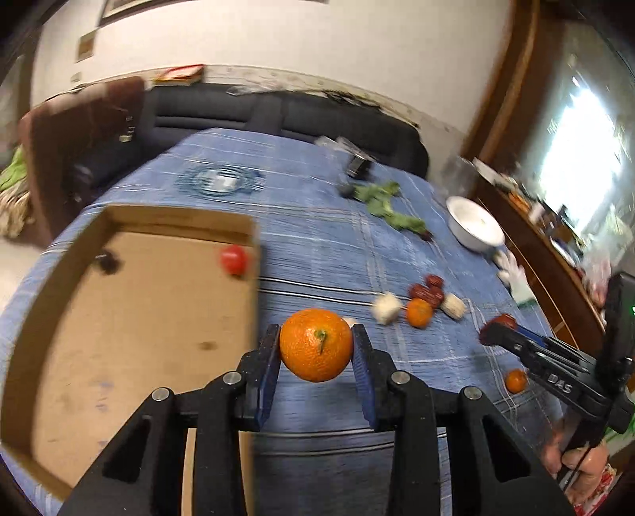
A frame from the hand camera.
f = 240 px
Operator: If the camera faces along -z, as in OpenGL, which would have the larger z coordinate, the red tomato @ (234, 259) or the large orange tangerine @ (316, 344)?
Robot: the large orange tangerine
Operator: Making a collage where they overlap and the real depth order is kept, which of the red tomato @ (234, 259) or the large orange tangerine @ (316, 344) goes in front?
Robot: the large orange tangerine
